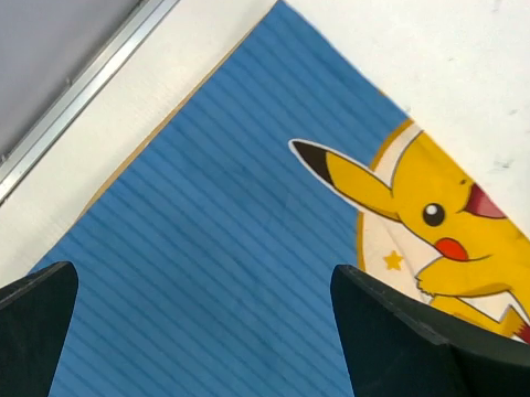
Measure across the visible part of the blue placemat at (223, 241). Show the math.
Physical span ≈ 22.1 cm
Endpoints: (73, 228), (356, 253)
Span in pixels = √((356 - 73)² + (253 - 228)²) = 284 px
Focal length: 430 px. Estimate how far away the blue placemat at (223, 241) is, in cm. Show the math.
Distance = focal length × physical span / span in pixels = 430 × 22.1 / 284 = 33.5 cm
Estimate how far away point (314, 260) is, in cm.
34.3
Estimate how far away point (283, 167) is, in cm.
33.8
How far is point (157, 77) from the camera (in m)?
0.335
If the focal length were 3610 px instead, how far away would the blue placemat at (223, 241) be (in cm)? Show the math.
Distance = focal length × physical span / span in pixels = 3610 × 22.1 / 284 = 280.9 cm
